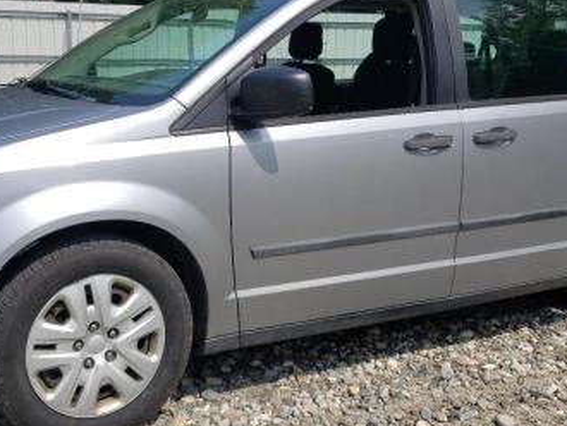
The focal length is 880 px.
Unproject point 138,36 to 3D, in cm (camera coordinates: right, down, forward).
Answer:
(-68, -82, 404)

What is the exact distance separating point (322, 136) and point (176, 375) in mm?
1076

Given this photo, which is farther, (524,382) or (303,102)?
(524,382)

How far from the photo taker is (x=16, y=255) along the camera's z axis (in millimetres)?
2966

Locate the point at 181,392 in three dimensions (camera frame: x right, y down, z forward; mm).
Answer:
(-426, 743, 3701)

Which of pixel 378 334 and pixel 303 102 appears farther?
pixel 378 334

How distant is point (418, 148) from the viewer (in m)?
3.71

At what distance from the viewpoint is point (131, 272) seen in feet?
10.3

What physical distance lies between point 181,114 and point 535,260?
6.33 ft

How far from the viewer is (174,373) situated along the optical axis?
331 centimetres

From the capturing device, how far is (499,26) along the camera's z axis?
4.07m

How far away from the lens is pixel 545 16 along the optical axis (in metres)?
4.27

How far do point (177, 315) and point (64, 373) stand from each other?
0.45 metres

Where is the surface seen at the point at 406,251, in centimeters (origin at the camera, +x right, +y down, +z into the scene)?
(52, 16, 377)

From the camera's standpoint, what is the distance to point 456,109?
3.85m

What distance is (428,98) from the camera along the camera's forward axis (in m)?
3.83

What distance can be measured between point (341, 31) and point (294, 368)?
1591mm

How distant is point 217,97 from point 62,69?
1.14 metres

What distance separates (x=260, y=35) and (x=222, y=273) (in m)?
0.94

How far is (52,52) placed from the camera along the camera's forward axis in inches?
633
